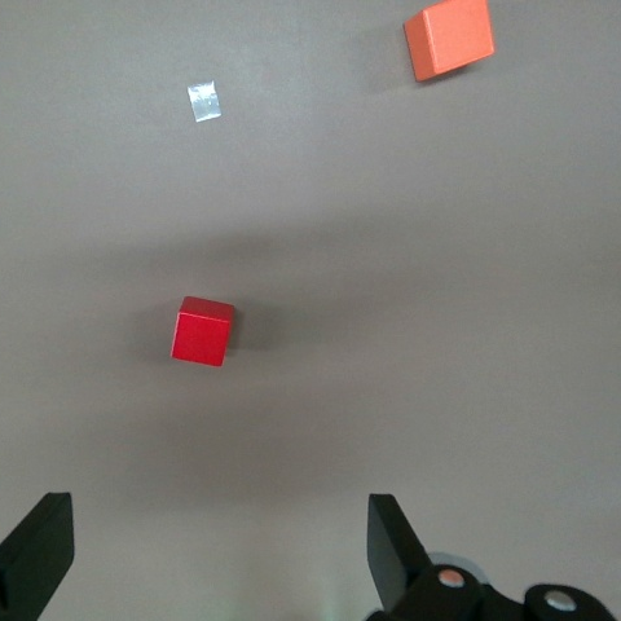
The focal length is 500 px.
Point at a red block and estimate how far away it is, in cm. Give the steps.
Position in the image: (205, 320)
Edges: (196, 361), (208, 300)
Span in the image = sqrt((208 - 196)**2 + (361 - 300)**2) = 62 px
Real span ~ 6.1 cm
Distance from the camera = focal length * real span / span in the image = 500 * 6.1 / 62 = 49.2 cm
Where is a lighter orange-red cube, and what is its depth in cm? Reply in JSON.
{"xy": [449, 35], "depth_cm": 39.0}
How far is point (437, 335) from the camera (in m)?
0.524
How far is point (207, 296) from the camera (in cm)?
50.5
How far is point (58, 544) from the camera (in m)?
0.140
